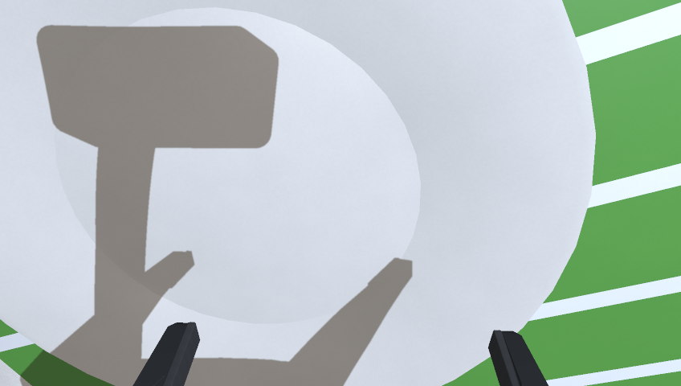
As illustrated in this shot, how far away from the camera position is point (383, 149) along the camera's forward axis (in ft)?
0.439

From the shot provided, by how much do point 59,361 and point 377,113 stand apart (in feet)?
0.658

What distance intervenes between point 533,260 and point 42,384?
24.4 cm

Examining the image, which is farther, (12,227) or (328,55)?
(12,227)

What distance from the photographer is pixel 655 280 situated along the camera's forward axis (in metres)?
0.160

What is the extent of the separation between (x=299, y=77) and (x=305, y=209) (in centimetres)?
4.6

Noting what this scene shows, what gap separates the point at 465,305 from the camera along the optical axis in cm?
15.5

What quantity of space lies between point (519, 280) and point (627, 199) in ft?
0.148

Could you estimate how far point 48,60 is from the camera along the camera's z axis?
123mm

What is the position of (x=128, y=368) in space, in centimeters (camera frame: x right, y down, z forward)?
(-9.0, 7.5, 18.3)

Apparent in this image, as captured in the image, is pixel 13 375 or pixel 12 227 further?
pixel 13 375

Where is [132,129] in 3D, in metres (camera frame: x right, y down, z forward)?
(-0.066, -0.020, 0.135)

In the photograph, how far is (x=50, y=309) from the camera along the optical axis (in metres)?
0.168

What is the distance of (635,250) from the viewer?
0.154 meters

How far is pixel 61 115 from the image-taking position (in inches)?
5.28

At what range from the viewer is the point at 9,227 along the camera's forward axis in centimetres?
15.1

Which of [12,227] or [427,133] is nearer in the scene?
[427,133]
